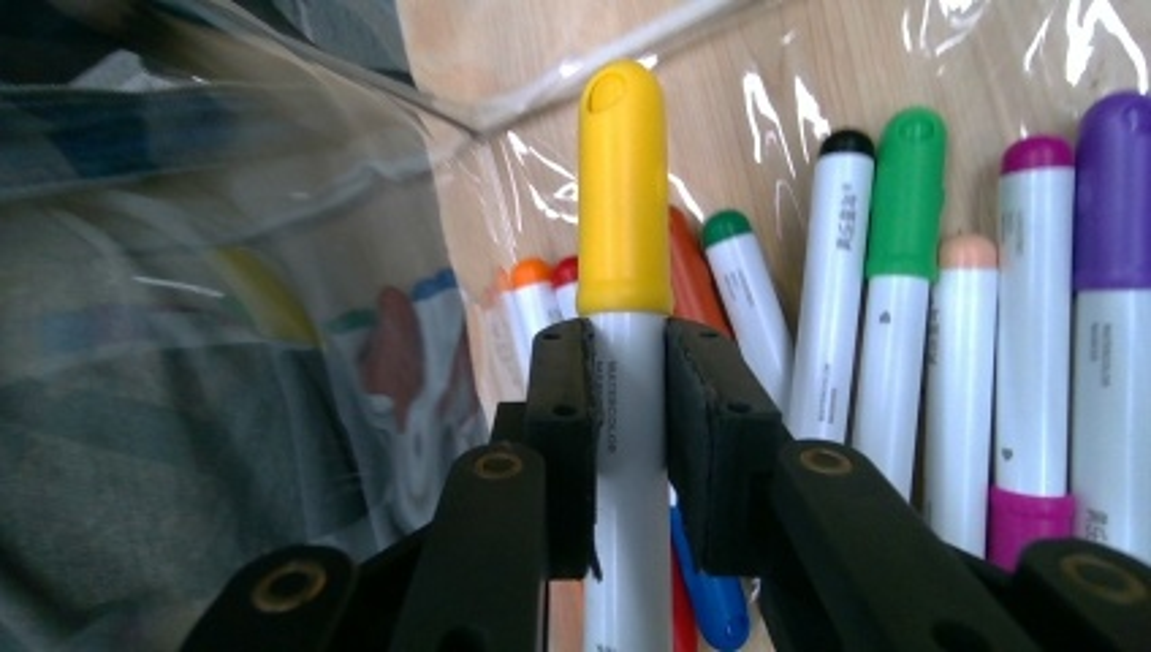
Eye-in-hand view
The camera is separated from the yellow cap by 12 centimeters.
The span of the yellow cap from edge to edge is 2 centimeters.
